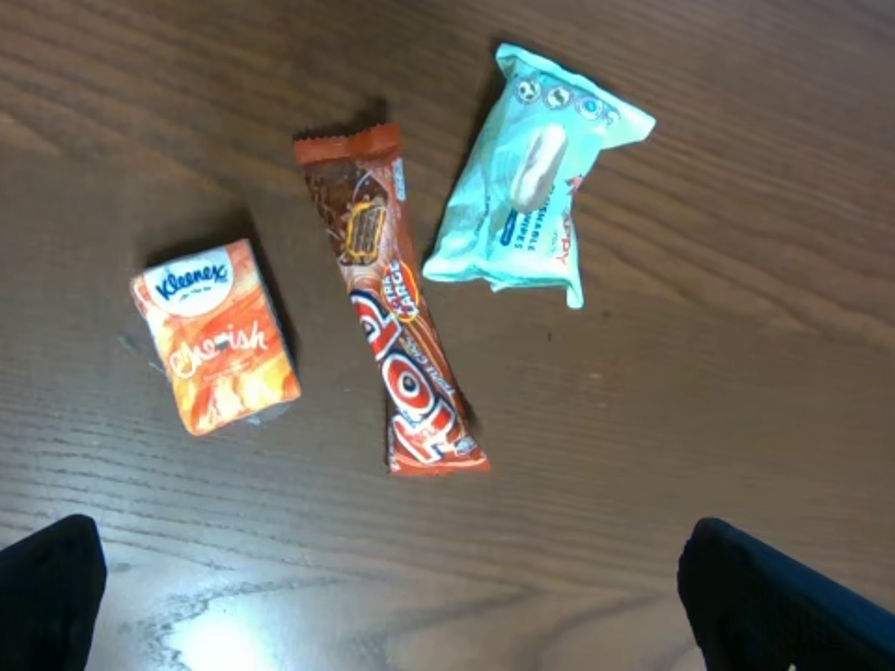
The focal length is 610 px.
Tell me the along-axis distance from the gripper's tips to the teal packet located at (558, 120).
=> I'd say 22.8 cm.
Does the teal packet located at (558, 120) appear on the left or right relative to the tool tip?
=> My answer: right.
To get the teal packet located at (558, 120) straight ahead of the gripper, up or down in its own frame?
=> The gripper should go up.
